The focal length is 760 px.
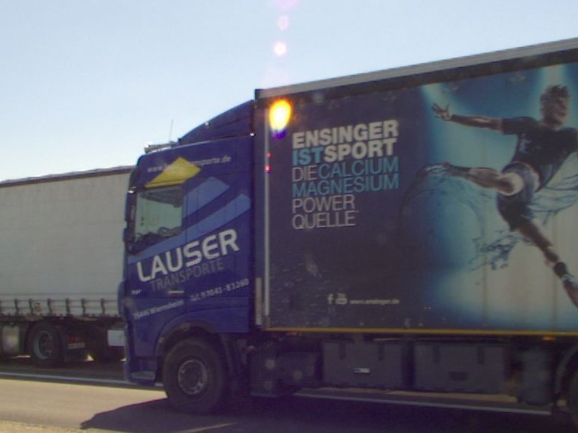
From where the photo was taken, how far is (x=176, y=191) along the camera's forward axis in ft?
33.9

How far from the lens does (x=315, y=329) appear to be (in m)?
8.82

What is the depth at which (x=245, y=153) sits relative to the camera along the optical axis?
961 cm

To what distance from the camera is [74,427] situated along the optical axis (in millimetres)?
8574

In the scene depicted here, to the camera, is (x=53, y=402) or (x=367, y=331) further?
(x=53, y=402)

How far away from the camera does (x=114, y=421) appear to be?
8936 millimetres

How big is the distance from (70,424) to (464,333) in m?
4.67

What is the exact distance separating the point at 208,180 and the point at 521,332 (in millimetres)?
4292

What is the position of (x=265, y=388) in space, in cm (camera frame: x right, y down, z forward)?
(-30, 205, 928)

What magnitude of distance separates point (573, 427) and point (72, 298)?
34.0 feet

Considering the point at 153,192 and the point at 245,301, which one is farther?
the point at 153,192

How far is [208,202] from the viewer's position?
982cm

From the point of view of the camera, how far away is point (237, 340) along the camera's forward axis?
31.3 feet

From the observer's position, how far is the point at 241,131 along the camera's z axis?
972 centimetres

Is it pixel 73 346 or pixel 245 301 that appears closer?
pixel 245 301

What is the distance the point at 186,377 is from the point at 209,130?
3.15 m

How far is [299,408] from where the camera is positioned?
1032 centimetres

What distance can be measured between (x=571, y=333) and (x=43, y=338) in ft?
39.2

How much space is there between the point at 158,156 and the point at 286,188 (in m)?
2.13

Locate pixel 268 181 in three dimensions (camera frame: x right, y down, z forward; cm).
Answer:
(-26, -41, 933)

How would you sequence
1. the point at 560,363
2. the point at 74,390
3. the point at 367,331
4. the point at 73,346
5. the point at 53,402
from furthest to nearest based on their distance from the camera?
1. the point at 73,346
2. the point at 74,390
3. the point at 53,402
4. the point at 367,331
5. the point at 560,363

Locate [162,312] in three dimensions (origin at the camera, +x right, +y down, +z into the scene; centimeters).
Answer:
(-168, 122, 993)

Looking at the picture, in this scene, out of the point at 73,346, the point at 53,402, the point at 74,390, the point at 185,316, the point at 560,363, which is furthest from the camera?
the point at 73,346
